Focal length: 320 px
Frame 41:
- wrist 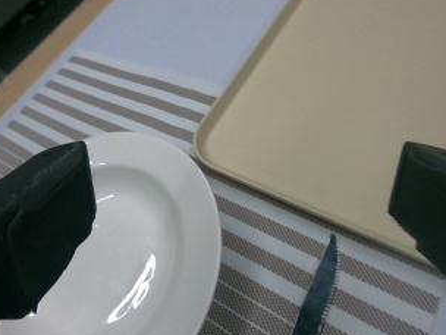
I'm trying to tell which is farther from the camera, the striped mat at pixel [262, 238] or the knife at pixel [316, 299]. the striped mat
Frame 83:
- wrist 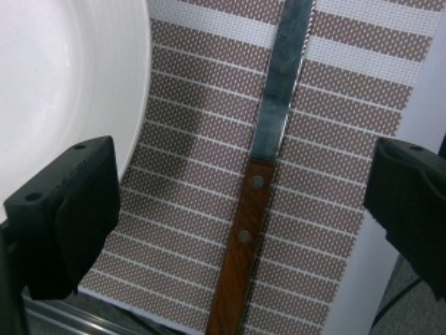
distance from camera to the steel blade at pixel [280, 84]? 15.4cm
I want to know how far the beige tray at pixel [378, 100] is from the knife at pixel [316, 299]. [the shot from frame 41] 17.3cm
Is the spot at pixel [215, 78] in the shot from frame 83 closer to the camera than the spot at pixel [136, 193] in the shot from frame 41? yes
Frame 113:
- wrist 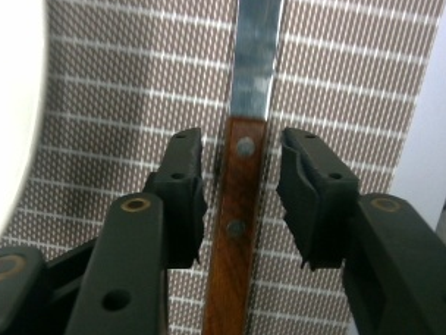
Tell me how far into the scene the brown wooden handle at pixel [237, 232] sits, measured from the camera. 11.8cm
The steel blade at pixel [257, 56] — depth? 10.7cm
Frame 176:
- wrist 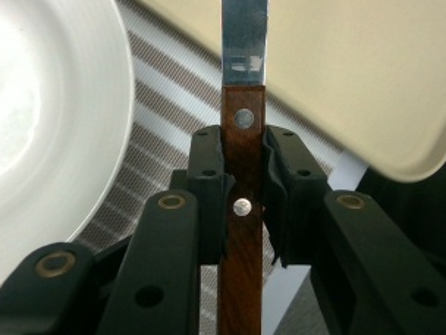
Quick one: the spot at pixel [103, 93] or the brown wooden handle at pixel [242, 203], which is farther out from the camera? the spot at pixel [103, 93]
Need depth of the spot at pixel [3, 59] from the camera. 17.8cm
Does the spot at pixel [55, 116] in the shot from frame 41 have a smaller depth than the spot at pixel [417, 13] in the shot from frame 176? no
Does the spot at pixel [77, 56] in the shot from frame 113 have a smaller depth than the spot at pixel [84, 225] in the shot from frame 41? no
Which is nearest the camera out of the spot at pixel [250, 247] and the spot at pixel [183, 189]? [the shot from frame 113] the spot at pixel [183, 189]
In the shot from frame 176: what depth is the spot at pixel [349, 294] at 6.5cm
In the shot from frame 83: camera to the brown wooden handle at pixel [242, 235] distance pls 16.3cm
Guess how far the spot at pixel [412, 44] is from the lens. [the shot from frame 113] 10.7cm
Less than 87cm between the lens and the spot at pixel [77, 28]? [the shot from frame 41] yes
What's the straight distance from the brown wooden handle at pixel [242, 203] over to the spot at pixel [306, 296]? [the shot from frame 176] 14.0cm
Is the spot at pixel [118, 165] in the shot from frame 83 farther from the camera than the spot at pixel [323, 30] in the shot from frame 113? yes
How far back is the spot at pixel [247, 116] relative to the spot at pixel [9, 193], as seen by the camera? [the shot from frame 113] 2.1cm
